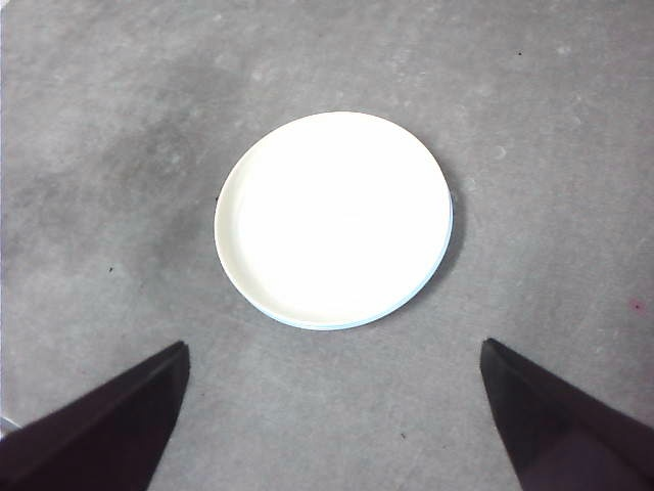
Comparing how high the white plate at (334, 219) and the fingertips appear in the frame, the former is higher.
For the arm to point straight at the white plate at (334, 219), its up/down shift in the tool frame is 2in down.
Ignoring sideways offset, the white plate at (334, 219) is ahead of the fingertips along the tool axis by 12in.
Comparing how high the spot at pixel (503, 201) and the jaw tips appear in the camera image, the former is higher.
